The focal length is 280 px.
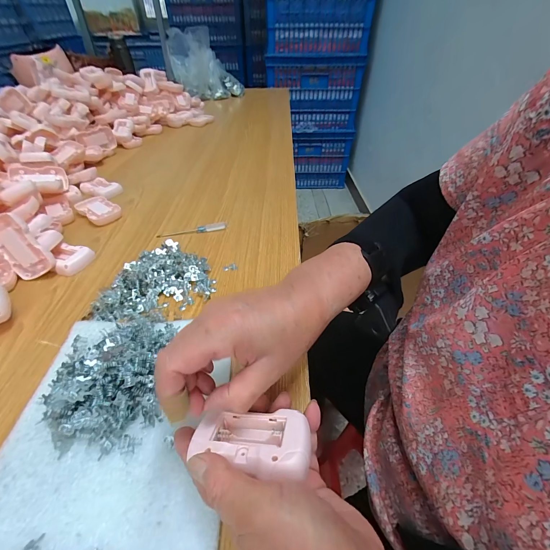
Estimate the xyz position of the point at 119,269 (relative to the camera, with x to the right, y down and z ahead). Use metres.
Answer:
(-0.236, -0.009, 0.429)

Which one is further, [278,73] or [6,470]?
[278,73]

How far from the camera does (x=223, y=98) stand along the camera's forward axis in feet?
4.05

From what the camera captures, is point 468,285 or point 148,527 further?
point 468,285

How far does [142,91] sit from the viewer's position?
0.94 metres

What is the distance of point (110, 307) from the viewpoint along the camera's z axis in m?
0.35

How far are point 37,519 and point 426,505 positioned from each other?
316mm

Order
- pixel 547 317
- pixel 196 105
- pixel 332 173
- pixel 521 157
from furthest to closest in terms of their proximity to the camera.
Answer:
pixel 332 173 > pixel 196 105 > pixel 521 157 > pixel 547 317

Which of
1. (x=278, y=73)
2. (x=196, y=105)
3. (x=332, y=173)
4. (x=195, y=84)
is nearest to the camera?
(x=196, y=105)

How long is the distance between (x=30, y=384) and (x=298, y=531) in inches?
11.94

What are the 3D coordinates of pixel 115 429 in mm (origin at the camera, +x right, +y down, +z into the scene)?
(-137, 133, 242)

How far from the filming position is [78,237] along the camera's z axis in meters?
0.49

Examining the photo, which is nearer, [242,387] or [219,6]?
[242,387]

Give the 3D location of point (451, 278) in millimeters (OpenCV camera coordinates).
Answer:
(157, 3, 251)

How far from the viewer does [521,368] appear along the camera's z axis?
184 mm

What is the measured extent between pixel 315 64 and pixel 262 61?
0.74 metres

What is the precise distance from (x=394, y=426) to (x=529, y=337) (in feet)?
0.58

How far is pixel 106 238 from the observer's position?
0.48 metres

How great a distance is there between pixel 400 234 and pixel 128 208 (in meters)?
0.49

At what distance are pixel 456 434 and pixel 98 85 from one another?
1.13m

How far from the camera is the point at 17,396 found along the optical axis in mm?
280

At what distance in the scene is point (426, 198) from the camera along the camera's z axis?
1.212 ft

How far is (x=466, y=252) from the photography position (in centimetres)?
23.4
